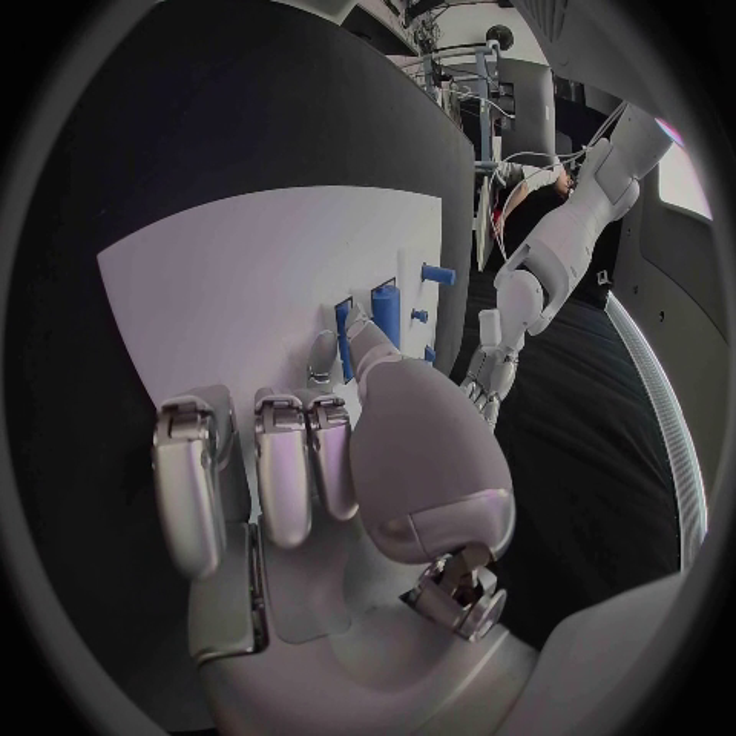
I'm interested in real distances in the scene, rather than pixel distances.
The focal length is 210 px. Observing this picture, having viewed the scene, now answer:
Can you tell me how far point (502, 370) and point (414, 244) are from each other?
259mm

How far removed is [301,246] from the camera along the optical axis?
11.3 centimetres

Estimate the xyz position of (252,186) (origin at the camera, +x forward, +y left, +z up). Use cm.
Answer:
(8.1, 5.7, 7.4)

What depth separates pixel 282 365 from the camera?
0.404 feet

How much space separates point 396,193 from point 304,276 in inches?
5.07

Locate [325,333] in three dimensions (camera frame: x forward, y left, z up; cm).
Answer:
(13.8, 2.5, 1.9)

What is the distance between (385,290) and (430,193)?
178 mm

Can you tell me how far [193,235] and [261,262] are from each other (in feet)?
0.123

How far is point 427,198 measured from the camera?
0.757ft

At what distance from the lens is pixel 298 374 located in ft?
0.442

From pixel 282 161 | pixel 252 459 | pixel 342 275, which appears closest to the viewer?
pixel 282 161

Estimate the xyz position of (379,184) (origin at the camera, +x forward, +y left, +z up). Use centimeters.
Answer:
(15.5, -1.5, 13.0)

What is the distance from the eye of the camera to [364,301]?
0.171 metres

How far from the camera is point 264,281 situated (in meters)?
0.101

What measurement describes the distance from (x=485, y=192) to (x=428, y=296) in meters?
1.335

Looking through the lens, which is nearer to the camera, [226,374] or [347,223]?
[226,374]

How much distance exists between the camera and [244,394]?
0.106 meters

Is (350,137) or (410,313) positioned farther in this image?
(410,313)

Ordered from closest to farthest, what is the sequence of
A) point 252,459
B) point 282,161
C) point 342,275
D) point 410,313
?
point 282,161
point 252,459
point 342,275
point 410,313

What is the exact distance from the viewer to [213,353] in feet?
0.286

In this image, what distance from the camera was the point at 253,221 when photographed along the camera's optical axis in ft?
0.286

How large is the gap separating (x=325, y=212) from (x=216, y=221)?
0.070 metres

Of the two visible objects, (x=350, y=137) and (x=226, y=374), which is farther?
(x=350, y=137)
